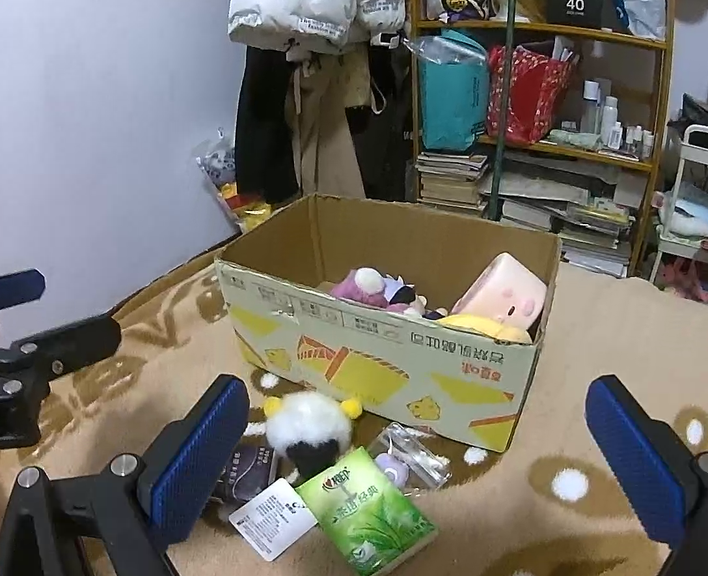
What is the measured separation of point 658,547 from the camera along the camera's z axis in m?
0.17

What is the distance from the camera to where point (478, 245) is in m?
0.33

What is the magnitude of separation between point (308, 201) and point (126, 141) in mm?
934

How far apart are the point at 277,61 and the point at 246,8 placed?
0.926 ft

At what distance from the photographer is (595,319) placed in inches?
14.42

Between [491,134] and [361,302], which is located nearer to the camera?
[361,302]

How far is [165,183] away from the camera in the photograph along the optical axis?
1136mm

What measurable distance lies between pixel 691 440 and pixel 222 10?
1481mm

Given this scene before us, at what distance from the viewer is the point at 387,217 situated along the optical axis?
36.7 centimetres

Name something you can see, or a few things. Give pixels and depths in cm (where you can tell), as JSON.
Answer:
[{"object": "black tissue pack", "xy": [247, 472], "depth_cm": 25.4}, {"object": "white trolley", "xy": [706, 202], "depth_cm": 69.1}, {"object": "white tag", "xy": [274, 521], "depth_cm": 23.4}, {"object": "green tissue pack", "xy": [367, 515], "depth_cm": 20.6}, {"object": "pink roll plush", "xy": [507, 296], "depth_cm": 29.0}, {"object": "small clear bag", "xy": [413, 459]}]

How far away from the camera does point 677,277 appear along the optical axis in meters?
0.88

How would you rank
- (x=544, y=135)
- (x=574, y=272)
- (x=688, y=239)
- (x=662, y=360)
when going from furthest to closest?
1. (x=544, y=135)
2. (x=688, y=239)
3. (x=574, y=272)
4. (x=662, y=360)

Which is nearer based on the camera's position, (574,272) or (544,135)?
(574,272)

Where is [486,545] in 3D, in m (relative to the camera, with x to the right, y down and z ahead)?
(0.076, 0.166, 0.208)

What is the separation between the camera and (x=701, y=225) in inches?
25.30

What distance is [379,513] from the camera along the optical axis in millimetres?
205

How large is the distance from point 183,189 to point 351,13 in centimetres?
75.3

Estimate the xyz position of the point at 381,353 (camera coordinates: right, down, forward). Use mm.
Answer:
(17, 42, 254)
